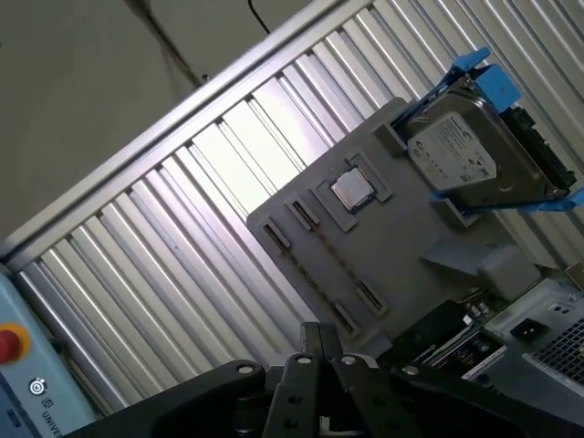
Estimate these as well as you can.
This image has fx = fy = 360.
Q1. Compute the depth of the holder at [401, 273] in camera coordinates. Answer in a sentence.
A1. Its depth is about 37.1 cm.

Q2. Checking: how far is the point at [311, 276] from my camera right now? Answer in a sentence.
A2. I'd estimate 36.9 cm.

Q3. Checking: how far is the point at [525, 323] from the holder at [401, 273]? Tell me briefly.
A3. Roughly 12.9 cm in a straight line.

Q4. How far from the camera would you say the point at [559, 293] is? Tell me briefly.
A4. Roughly 36.1 cm.

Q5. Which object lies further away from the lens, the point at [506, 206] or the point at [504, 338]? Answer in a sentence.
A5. The point at [504, 338] is deeper.

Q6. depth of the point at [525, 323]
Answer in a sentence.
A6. I'd estimate 35.4 cm.

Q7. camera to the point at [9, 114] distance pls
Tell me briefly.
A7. Estimated at 98.0 cm.

